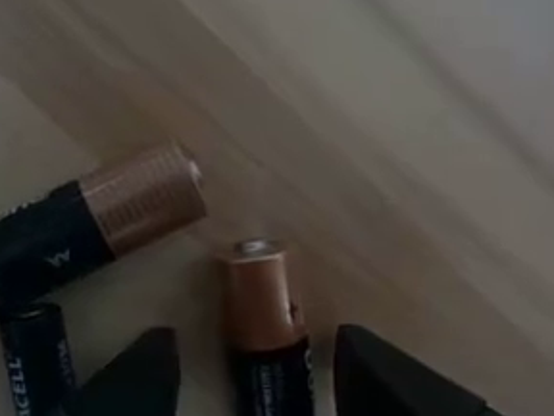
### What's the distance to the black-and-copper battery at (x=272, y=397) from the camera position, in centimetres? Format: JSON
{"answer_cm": 9.7}

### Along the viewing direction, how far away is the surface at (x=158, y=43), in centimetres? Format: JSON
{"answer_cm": 9.9}

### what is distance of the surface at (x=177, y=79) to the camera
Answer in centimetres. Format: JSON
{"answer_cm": 10.1}

